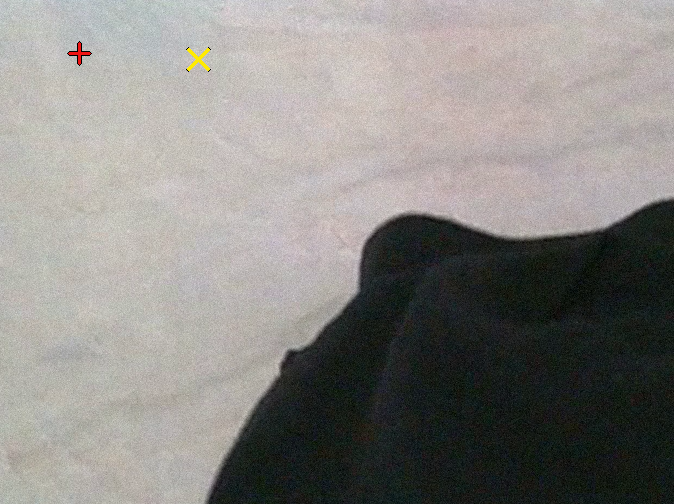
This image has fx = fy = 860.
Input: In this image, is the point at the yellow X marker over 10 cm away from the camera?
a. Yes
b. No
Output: a
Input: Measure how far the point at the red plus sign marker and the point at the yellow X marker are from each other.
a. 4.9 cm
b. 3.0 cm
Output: a
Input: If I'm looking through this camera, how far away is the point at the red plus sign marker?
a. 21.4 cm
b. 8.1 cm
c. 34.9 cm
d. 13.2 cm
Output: c
